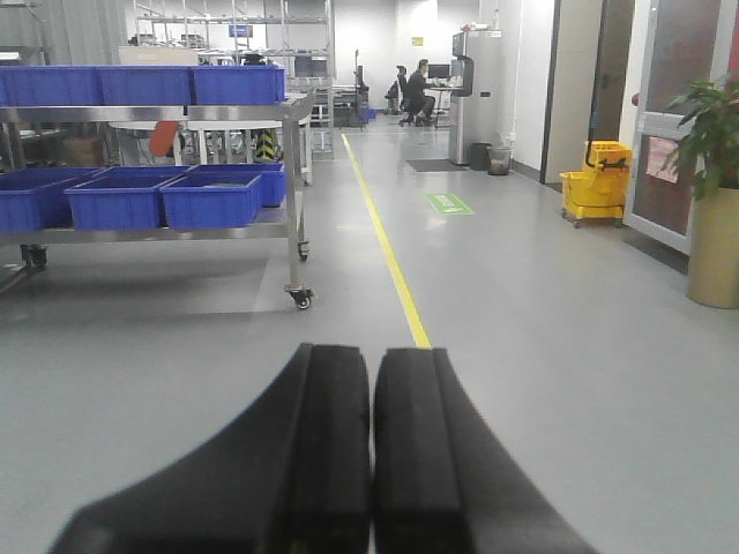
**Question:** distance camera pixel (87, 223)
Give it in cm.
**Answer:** 227 cm.

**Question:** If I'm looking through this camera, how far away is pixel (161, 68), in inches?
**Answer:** 86 in.

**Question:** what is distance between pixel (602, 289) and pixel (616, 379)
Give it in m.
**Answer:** 0.88 m.

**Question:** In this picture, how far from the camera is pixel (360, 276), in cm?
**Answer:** 289 cm.

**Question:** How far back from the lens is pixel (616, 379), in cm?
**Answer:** 192 cm.

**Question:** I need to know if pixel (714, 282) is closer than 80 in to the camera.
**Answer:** No.

